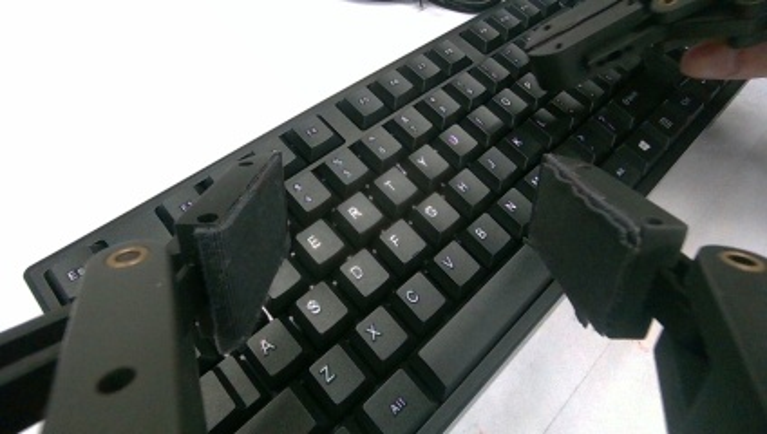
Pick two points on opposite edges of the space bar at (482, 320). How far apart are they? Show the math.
True size ~ 1.6 cm
Opposite edges: (465, 304), (499, 337)
Apparent size = sqrt((499 - 465)**2 + (337 - 304)**2) = 47 px
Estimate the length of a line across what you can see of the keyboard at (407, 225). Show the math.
True size ~ 13.0 cm
Opposite edges: (334, 96), (492, 373)
Apparent size = sqrt((492 - 334)**2 + (373 - 96)**2) = 319 px
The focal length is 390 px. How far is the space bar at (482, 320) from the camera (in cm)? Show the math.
Distance = focal length * true size / apparent size = 390 * 1.6 / 47 = 13.3 cm
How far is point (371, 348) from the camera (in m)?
0.126
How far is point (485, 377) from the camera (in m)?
0.133
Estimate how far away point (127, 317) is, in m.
0.060
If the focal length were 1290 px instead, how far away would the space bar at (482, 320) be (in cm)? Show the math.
Distance = focal length * true size / apparent size = 1290 * 1.6 / 47 = 43.9 cm
